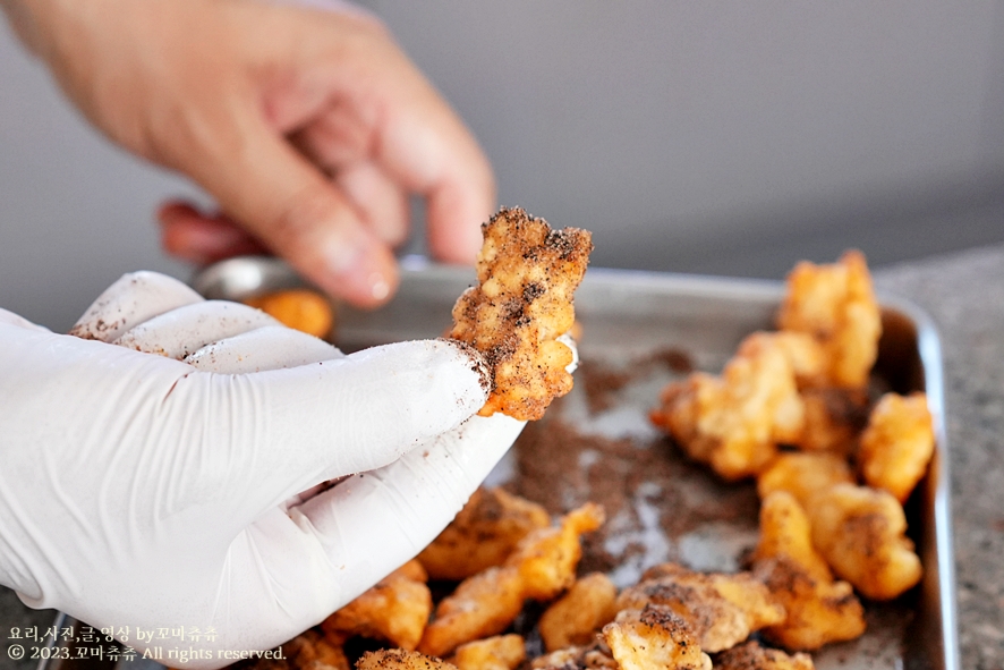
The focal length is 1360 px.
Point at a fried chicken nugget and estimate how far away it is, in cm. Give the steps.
Location: (522, 310)
Edge pixels: (516, 416), (529, 217)
Span in the image = √((529 - 516)² + (416 - 217)²) = 199 px
Real span ≈ 4.6 cm
Distance = focal length × real span / span in the image = 1360 × 4.6 / 199 = 31.4 cm
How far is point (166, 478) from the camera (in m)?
0.29
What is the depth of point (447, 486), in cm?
33.0
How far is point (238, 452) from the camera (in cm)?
29.0
